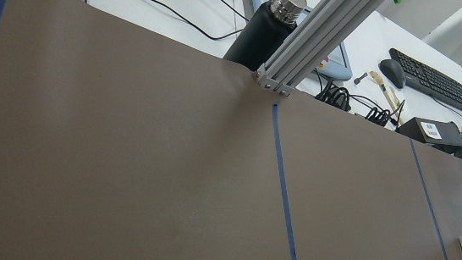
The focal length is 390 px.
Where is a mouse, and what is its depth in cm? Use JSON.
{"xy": [393, 69], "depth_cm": 121.7}
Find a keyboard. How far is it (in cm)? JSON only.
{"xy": [426, 80], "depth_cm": 136.9}
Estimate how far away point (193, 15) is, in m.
0.818
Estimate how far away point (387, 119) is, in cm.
96.4
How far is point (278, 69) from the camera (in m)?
0.635
